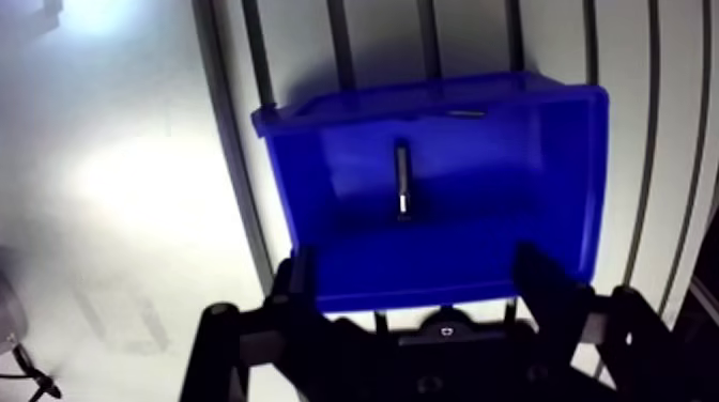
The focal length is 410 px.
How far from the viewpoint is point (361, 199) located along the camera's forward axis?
25.8 cm

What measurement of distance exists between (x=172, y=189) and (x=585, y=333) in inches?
9.92

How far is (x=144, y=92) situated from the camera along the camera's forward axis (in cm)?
23.4

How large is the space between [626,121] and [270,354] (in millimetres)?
246

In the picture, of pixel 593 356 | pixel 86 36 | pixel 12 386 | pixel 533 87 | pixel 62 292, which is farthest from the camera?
pixel 12 386

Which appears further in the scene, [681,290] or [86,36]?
[681,290]

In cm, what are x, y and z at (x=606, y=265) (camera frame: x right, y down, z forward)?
(19.6, 4.5, 26.0)

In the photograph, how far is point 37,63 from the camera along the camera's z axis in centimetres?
23.1

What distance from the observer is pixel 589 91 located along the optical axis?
0.479 ft

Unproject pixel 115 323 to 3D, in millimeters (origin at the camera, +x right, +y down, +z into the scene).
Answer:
(-216, 112, 333)

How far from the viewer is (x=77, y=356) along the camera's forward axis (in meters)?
0.372

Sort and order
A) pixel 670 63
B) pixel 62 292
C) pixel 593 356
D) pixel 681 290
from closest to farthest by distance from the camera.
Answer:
pixel 670 63
pixel 681 290
pixel 593 356
pixel 62 292

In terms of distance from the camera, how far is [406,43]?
216 millimetres

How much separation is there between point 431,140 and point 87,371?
0.446 meters

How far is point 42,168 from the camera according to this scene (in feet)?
0.883

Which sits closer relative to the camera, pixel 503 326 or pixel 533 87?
pixel 533 87

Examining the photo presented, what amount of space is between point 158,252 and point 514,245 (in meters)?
0.247

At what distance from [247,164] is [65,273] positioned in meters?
0.224

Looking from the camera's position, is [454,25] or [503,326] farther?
[503,326]

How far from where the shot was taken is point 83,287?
12.53 inches

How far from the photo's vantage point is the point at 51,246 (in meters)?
0.304

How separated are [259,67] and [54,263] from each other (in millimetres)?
272

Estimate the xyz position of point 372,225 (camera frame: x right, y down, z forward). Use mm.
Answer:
(19, 13, 264)
